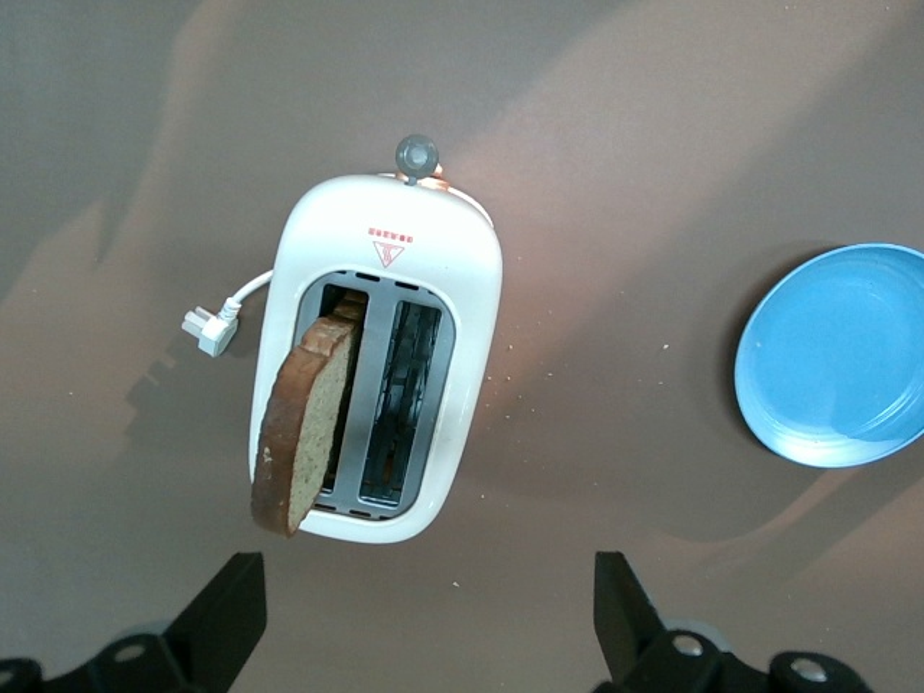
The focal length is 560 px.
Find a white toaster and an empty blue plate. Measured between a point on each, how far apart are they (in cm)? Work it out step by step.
White toaster: at (469, 289), depth ~ 30.6 cm
Empty blue plate: at (845, 354), depth ~ 48.9 cm
Gap across the image ~ 33.4 cm
Depth gap = 48.9 - 30.6 = 18.3 cm
Distance = sqrt(gap across the image**2 + depth gap**2) = sqrt(33.4**2 + 18.3**2) = 38.1 cm
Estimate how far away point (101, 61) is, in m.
0.416
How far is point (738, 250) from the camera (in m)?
0.466
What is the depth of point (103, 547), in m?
0.531
